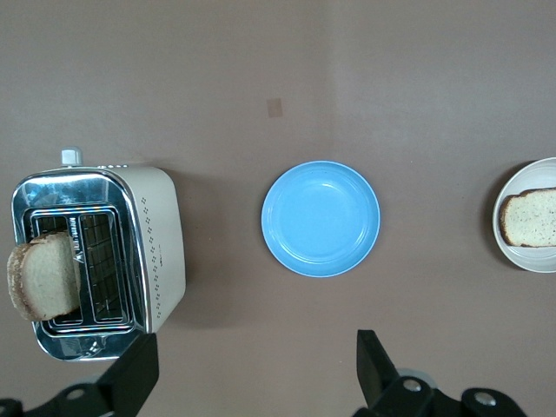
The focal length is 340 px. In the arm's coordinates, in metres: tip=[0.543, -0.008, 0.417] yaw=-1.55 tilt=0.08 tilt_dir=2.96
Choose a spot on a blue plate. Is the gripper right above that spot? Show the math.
Blue plate: pixel (321, 212)
Spot straight below the gripper: (278, 209)
Error right in the picture ≈ 0.074 m
Error up in the picture ≈ -0.007 m
Picture right, in the arm's axes = (cos(yaw), sin(yaw)) = (cos(-1.55), sin(-1.55)) = (0.021, -1.000)
Picture up, in the arm's axes = (-sin(yaw), cos(yaw)) = (1.000, 0.021)
Move = error right × picture right + error up × picture up = 0.074 × (0.021, -1.000) + (-0.007) × (1.000, 0.021) = (-0.005, -0.074) m
Target = tip + move = (0.543, -0.008) + (-0.005, -0.074) = (0.538, -0.082) m
Distance to move = √((-0.005)² + (-0.074)²) = 0.074 m
Lined up (within 0.02 m)? 0.074 ≥ 0.02, so no
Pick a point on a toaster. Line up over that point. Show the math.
Toaster: pixel (116, 210)
Spot straight below the gripper: (278, 209)
Error right in the picture ≈ -0.189 m
Error up in the picture ≈ 0.030 m
Picture right, in the arm's axes = (cos(yaw), sin(yaw)) = (cos(-1.55), sin(-1.55)) = (0.021, -1.000)
Picture up, in the arm's axes = (-sin(yaw), cos(yaw)) = (1.000, 0.021)
Move = error right × picture right + error up × picture up = -0.189 × (0.021, -1.000) + 0.030 × (1.000, 0.021) = (0.026, 0.190) m
Target = tip + move = (0.543, -0.008) + (0.026, 0.190) = (0.569, 0.182) m
Distance to move = √(0.026² + 0.190²) = 0.192 m
Lined up before the move (within 0.02 m)? 0.192 ≥ 0.02, so no
